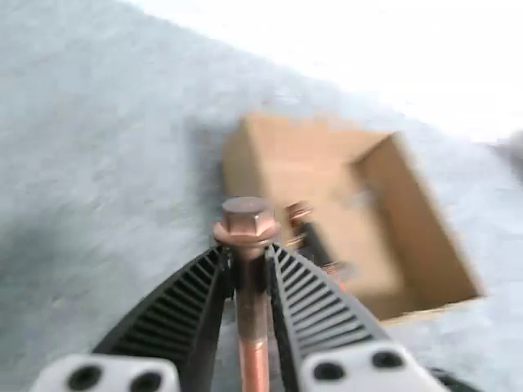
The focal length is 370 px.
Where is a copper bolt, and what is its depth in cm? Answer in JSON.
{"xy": [248, 228], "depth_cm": 11.0}
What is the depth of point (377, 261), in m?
0.307
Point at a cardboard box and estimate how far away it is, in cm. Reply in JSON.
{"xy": [377, 220], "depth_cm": 33.6}
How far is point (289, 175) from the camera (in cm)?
32.3
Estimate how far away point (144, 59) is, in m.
0.337
